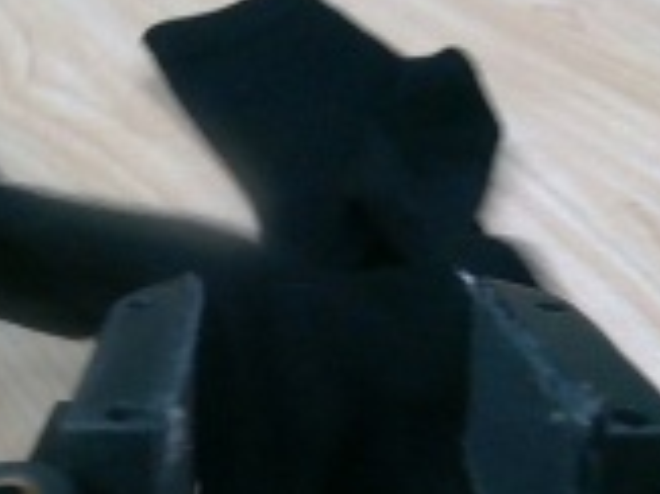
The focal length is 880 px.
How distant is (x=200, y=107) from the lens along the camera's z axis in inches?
12.08

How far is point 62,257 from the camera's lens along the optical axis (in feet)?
0.529

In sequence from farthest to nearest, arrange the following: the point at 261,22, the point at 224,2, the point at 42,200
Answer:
1. the point at 224,2
2. the point at 261,22
3. the point at 42,200

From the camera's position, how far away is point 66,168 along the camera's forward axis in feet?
0.966

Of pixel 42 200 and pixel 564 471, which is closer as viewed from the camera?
pixel 564 471

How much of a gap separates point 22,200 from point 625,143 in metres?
0.198

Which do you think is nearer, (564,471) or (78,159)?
(564,471)

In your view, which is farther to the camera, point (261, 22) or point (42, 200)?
point (261, 22)

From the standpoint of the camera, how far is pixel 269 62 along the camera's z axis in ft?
1.032

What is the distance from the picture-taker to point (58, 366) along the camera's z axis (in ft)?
0.786

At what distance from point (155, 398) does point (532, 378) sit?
38mm

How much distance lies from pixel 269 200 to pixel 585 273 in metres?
0.095

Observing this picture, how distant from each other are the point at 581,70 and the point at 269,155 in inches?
4.40

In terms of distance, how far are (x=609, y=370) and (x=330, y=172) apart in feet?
0.645

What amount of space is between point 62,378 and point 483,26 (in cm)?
19.8

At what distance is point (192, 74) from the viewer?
0.313 m

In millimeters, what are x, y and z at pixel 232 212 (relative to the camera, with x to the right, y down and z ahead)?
(-31, -11, 277)

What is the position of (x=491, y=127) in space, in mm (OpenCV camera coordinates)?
(49, -36, 280)

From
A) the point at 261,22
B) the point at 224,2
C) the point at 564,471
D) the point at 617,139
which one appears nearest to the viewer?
the point at 564,471

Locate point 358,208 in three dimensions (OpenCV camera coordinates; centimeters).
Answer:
(0.7, -0.9, 22.6)

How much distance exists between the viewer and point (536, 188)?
277mm

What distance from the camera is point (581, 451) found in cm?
7.7

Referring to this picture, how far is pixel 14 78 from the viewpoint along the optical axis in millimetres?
329
